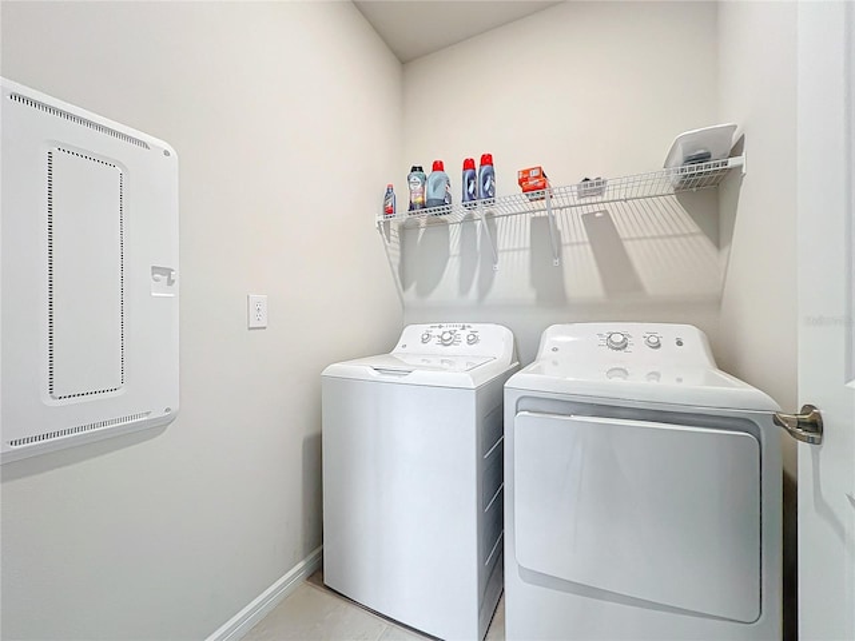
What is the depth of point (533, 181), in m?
1.617
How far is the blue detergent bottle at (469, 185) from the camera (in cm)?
178.0
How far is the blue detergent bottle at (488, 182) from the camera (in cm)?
174.9
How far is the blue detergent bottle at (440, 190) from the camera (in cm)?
183.1
